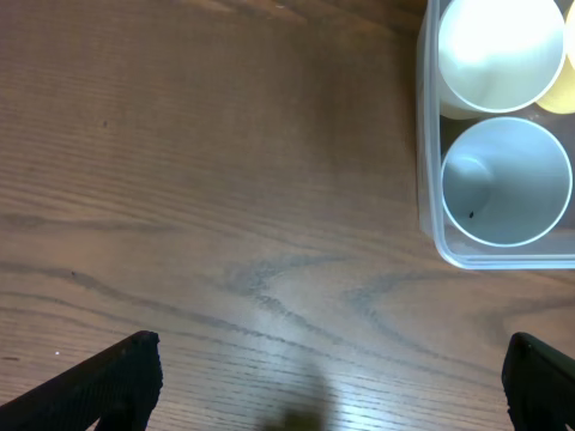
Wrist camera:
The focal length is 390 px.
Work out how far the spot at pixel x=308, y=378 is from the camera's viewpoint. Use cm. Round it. 32
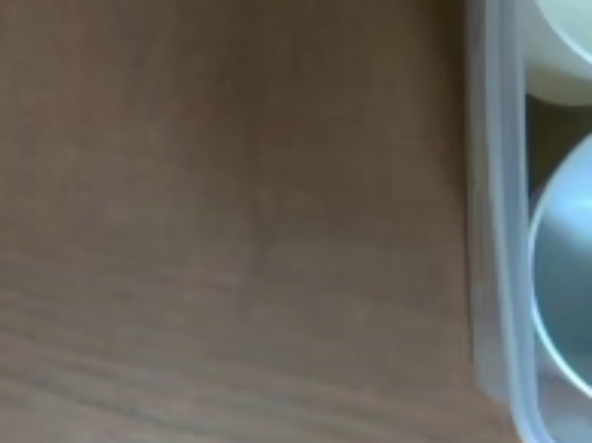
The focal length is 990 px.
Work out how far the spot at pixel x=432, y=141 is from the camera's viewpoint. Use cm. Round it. 32
